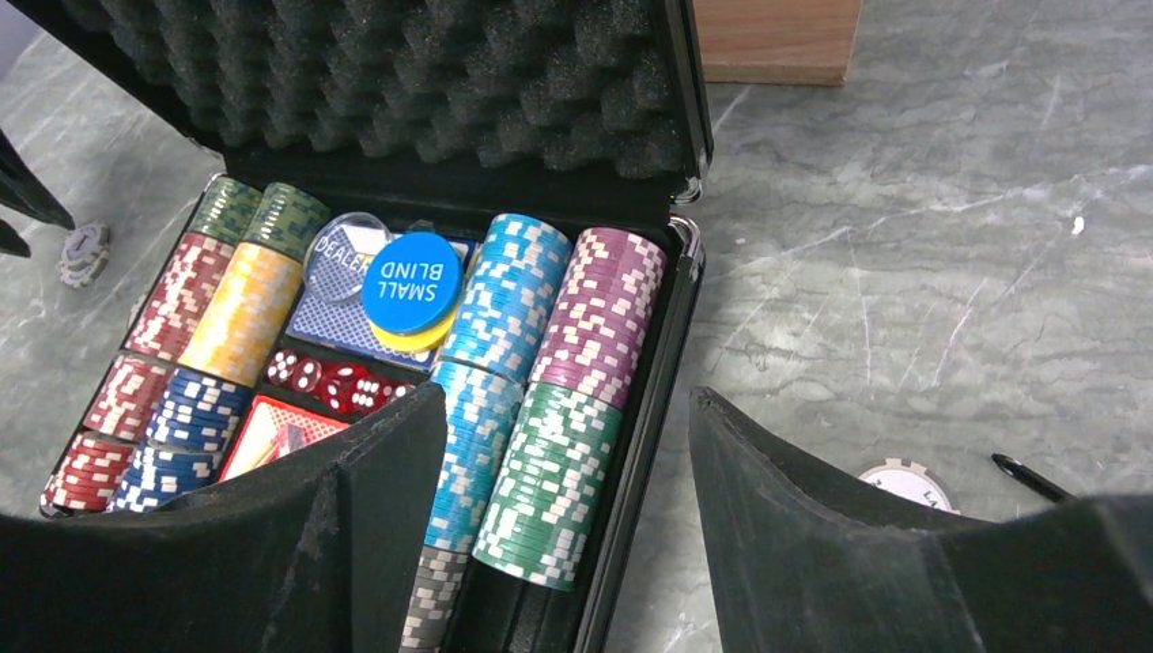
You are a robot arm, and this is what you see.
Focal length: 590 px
Q: Estimate the true distance between the yellow disc near <422, 340> and the blue disc near <414, 278>. Give it in centimeters. Round it.
A: 3
Q: To pick up the blue disc near <414, 278>, how wide is it across (centimeters)? Round it.
A: 5
Q: What's the distance to the yellow disc near <422, 340> from the camera position (centimeters)? Round it.
A: 26
